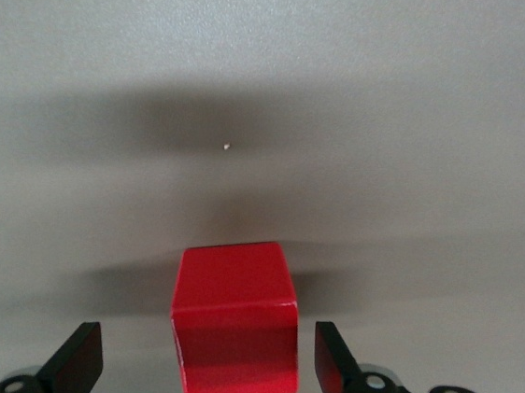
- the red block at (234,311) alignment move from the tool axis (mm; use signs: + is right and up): 11, 20
